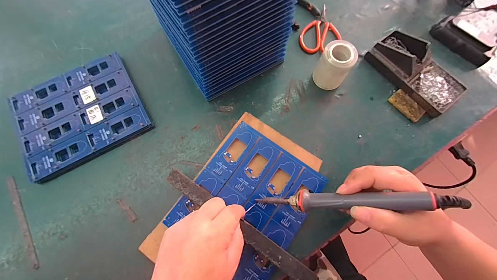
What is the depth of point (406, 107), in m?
0.370
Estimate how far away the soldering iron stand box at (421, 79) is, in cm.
37.7
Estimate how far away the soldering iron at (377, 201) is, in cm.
25.3
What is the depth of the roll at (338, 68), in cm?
35.7
